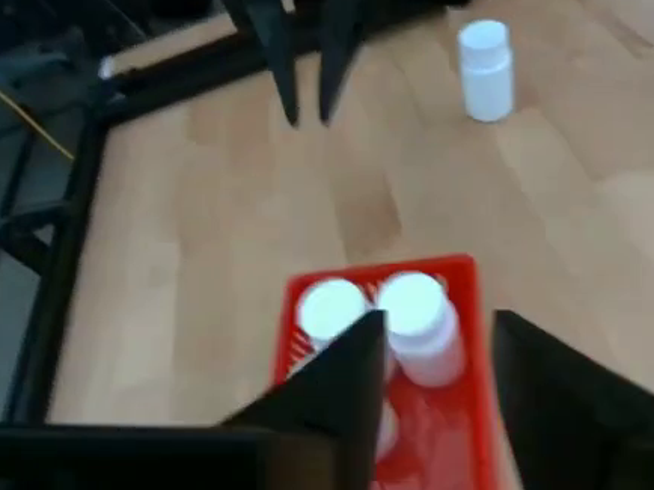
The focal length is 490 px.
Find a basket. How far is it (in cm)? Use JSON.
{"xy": [434, 474], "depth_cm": 26.7}
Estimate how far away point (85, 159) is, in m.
0.523
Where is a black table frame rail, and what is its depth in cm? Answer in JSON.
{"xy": [207, 67], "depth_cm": 56.8}
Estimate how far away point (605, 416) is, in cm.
6.1
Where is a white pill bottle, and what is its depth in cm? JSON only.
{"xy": [482, 39], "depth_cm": 37.0}
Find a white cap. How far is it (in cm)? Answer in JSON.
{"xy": [332, 306], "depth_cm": 26.1}
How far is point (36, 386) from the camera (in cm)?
35.9
